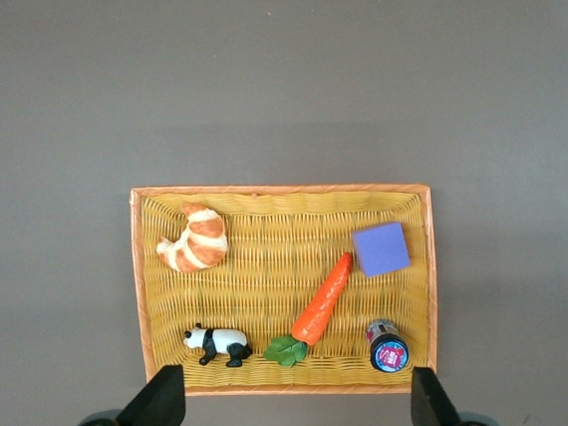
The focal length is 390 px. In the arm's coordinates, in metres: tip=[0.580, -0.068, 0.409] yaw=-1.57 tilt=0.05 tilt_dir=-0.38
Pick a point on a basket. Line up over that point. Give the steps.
Basket: pixel (289, 233)
Going straight down, the gripper lands at: (311, 273)
Error right in the image ≈ -0.031 m
Error up in the image ≈ 0.059 m
Image right, in the arm's axes = (cos(yaw), sin(yaw)) = (cos(-1.57), sin(-1.57)) = (0.001, -1.000)
Image up, in the arm's axes = (-sin(yaw), cos(yaw)) = (1.000, 0.001)
Move = error right × image right + error up × image up = -0.031 × (0.001, -1.000) + 0.059 × (1.000, 0.001) = (0.059, 0.031) m
Goal = tip + move = (0.580, -0.068) + (0.059, 0.031) = (0.639, -0.037) m
Distance to move = √(0.059² + 0.031²) = 0.067 m
Lined up before moving (within 0.02 m)? 0.067 ≥ 0.02, so no
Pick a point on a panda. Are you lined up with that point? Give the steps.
Panda: pixel (217, 341)
Going straight down, the gripper lands at: (311, 273)
Error right in the image ≈ -0.133 m
Error up in the image ≈ -0.091 m
Image right, in the arm's axes = (cos(yaw), sin(yaw)) = (cos(-1.57), sin(-1.57)) = (0.001, -1.000)
Image up, in the arm's axes = (-sin(yaw), cos(yaw)) = (1.000, 0.001)
Move = error right × image right + error up × image up = -0.133 × (0.001, -1.000) + (-0.091) × (1.000, 0.001) = (-0.091, 0.133) m
Goal = tip + move = (0.580, -0.068) + (-0.091, 0.133) = (0.489, 0.065) m
Distance to move = √((-0.091)² + 0.133²) = 0.161 m
Lined up (within 0.02 m)? 0.161 ≥ 0.02, so no
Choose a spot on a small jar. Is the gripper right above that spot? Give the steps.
Small jar: pixel (389, 348)
Going straight down, the gripper lands at: (311, 273)
Error right in the image ≈ 0.099 m
Error up in the image ≈ -0.088 m
Image right, in the arm's axes = (cos(yaw), sin(yaw)) = (cos(-1.57), sin(-1.57)) = (0.001, -1.000)
Image up, in the arm's axes = (-sin(yaw), cos(yaw)) = (1.000, 0.001)
Move = error right × image right + error up × image up = 0.099 × (0.001, -1.000) + (-0.088) × (1.000, 0.001) = (-0.088, -0.099) m
Goal = tip + move = (0.580, -0.068) + (-0.088, -0.099) = (0.492, -0.167) m
Distance to move = √((-0.088)² + (-0.099)²) = 0.132 m
Lined up (within 0.02 m)? 0.132 ≥ 0.02, so no
